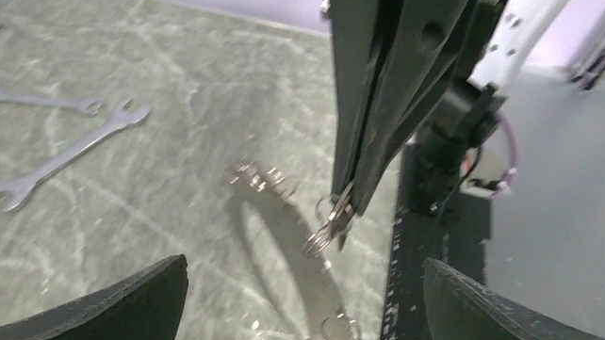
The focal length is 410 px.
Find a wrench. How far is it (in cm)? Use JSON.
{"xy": [15, 188], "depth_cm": 48.1}
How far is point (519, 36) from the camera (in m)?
0.41
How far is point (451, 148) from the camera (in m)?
0.51
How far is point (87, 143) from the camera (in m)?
0.53
